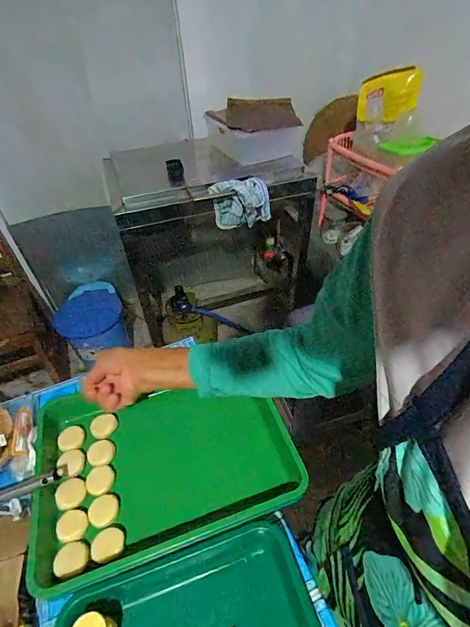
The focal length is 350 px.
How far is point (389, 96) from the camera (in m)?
1.165
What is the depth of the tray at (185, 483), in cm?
51.6
